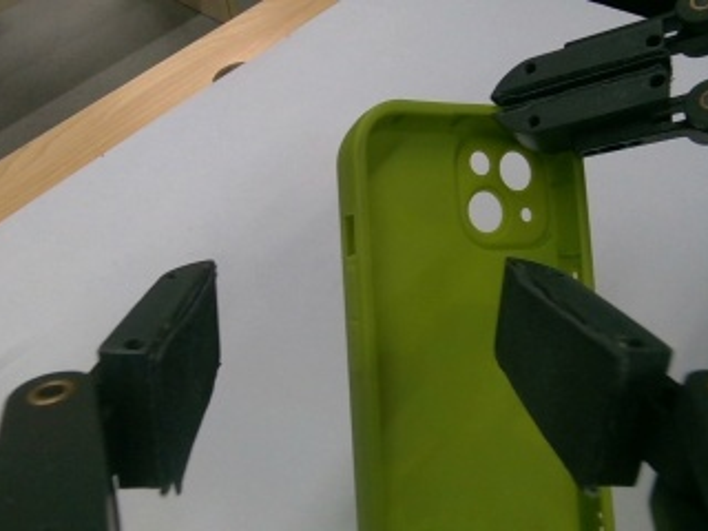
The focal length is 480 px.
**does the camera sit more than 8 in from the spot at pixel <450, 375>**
no

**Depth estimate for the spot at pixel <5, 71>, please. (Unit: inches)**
~59.0 in

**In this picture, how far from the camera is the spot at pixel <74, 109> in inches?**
~54.3 in

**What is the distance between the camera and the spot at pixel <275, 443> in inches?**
~9.3 in

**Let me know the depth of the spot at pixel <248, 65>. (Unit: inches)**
~16.3 in

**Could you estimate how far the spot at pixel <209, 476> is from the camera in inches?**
~9.0 in

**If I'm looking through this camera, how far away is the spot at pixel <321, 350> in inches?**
~10.4 in

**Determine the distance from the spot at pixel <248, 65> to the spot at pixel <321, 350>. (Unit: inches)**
~11.0 in

